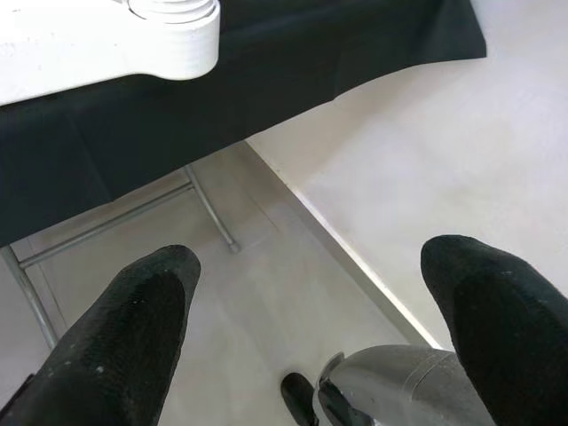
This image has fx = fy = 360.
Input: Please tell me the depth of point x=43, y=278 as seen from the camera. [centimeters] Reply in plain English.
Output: That's 80.4 centimetres.
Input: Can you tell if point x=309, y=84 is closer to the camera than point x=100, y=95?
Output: nope
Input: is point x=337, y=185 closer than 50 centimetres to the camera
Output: nope
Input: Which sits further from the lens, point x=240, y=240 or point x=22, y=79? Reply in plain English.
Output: Point x=240, y=240 is the more distant one.
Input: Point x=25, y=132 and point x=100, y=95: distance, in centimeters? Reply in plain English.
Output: 5.6 centimetres
